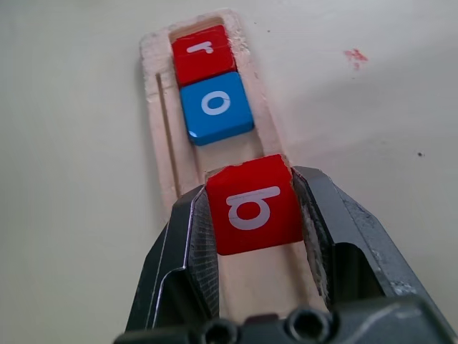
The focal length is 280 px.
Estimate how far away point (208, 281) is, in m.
0.07
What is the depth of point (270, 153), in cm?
12.5
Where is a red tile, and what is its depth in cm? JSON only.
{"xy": [202, 54], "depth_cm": 14.5}
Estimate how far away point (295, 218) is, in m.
0.09
